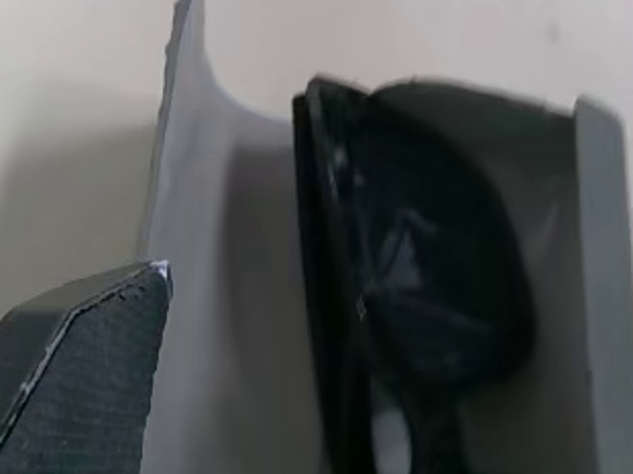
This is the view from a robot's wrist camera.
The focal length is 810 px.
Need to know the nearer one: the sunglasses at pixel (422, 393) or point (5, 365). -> Point (5, 365).
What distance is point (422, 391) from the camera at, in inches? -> 4.8 inches.
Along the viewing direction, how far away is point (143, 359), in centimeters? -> 9.6 centimeters.
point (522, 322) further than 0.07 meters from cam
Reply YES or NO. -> YES.
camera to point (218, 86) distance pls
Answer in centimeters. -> 15.9 centimeters.
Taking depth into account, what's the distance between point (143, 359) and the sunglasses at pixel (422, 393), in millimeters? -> 45 millimeters.
